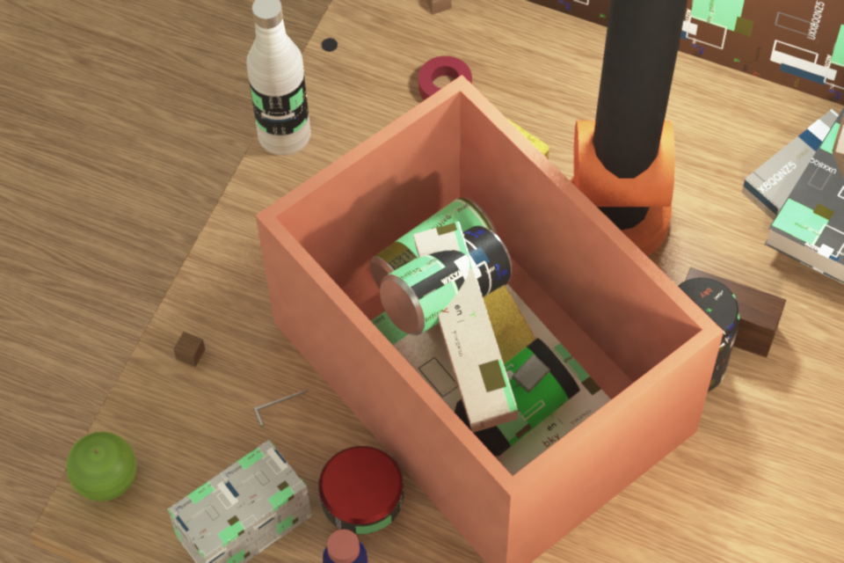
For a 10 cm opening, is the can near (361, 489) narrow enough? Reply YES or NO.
YES
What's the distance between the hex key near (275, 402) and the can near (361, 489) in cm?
15 cm
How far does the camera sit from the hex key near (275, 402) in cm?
197 cm
